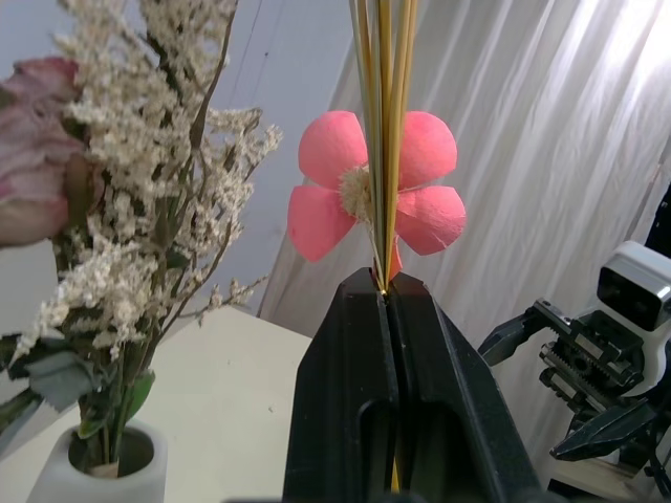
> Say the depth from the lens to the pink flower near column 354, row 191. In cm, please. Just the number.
11.0
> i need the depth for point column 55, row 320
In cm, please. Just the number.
12.1
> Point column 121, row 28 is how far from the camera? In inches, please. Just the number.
5.1
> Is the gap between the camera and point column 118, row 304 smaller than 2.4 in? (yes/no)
No
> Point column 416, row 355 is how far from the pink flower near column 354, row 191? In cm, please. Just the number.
5.5
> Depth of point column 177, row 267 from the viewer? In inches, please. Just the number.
6.3
